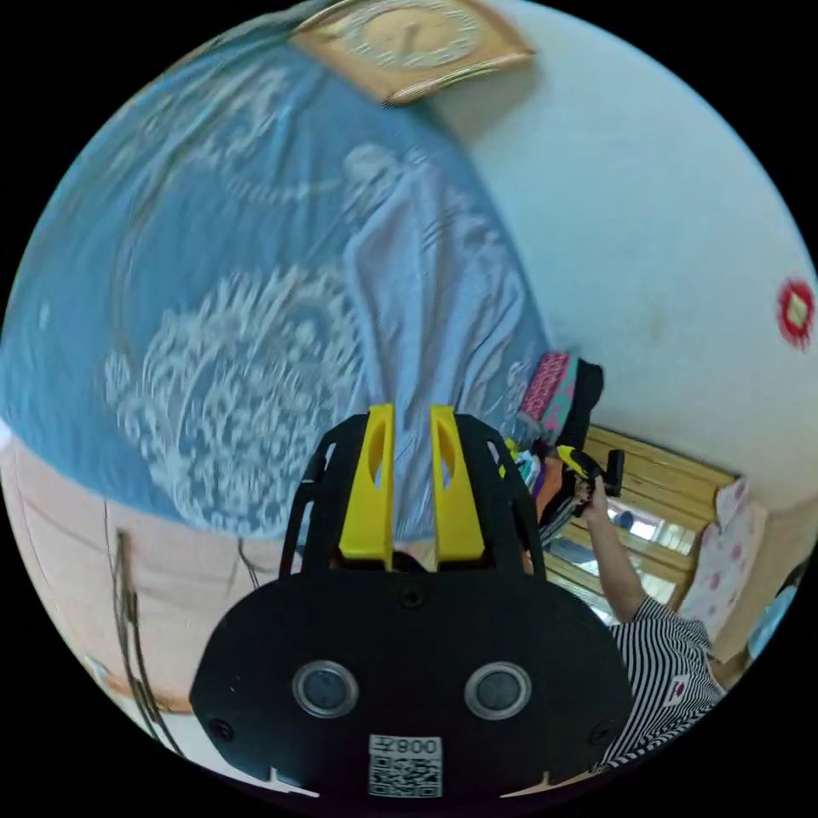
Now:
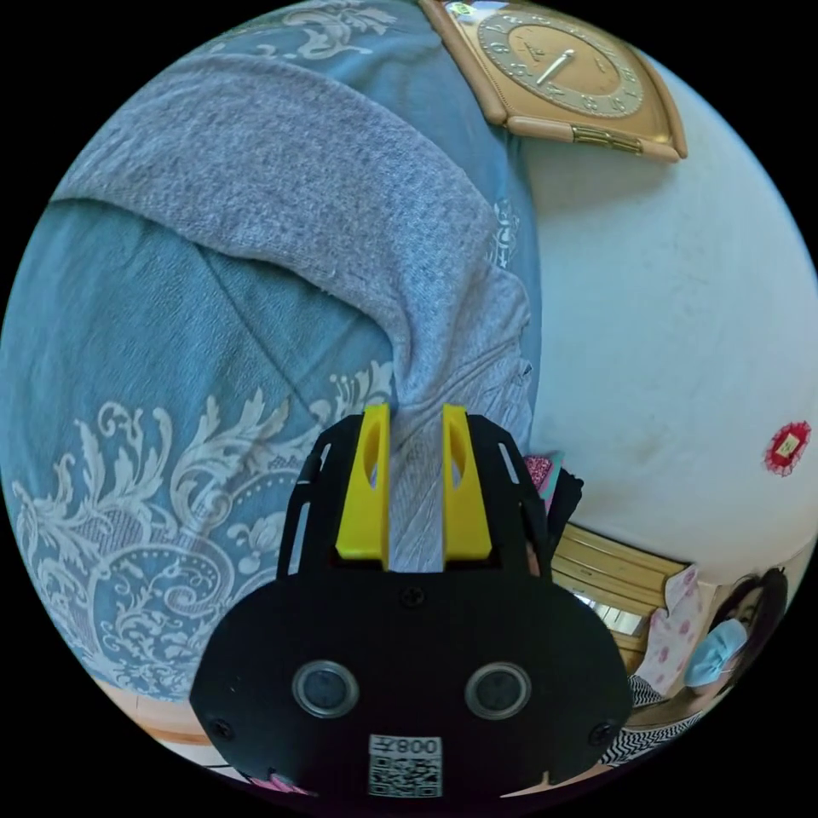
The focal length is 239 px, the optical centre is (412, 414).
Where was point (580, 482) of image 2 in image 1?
[599, 370]
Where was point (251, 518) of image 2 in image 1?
[296, 323]
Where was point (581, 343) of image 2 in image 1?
[548, 230]
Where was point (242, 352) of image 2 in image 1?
[288, 249]
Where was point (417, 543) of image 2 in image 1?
[418, 383]
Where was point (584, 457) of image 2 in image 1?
[600, 347]
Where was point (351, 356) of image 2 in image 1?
[335, 247]
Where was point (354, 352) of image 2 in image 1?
[336, 245]
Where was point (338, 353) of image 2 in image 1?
[328, 246]
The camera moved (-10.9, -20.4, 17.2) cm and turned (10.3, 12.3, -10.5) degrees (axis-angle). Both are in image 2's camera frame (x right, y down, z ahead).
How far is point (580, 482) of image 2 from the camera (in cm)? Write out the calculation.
Same point in image 1: (599, 370)
Lens distortion: too large to triangulate
Depth ≈ 92.5 cm
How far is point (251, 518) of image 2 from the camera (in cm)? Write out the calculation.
Same point in image 1: (296, 323)
Lens distortion: too large to triangulate
Depth ≈ 14.9 cm
